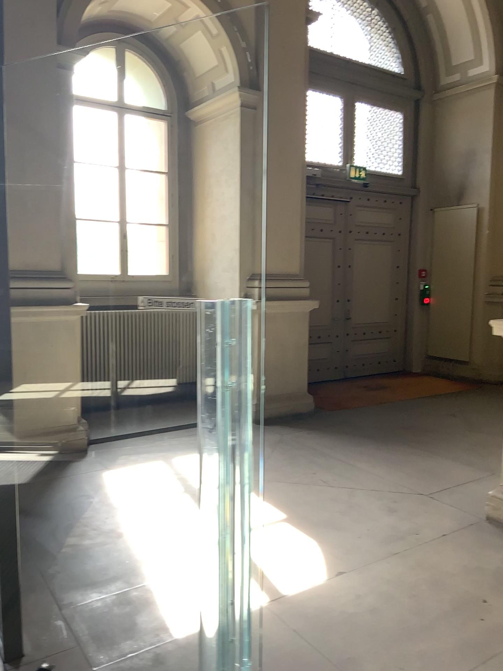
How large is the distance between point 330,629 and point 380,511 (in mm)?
1359

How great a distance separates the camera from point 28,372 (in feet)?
15.5

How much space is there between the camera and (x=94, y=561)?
10.1 ft

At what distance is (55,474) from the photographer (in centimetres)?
429

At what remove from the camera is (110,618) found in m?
2.57

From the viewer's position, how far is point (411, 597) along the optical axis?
9.06ft

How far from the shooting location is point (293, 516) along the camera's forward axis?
3664mm

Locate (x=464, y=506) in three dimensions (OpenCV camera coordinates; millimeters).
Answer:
(1477, 1231, 3867)

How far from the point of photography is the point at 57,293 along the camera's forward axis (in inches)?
185

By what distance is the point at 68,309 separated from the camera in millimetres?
4766

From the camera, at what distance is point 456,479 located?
14.2 feet

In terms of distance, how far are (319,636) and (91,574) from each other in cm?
124

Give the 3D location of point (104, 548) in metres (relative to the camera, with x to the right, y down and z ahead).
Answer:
(-0.84, 1.27, 3.22)

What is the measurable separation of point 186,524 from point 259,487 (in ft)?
2.49

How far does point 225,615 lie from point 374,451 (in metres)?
3.60

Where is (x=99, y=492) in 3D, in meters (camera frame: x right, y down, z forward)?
(-1.07, 1.16, 3.94)
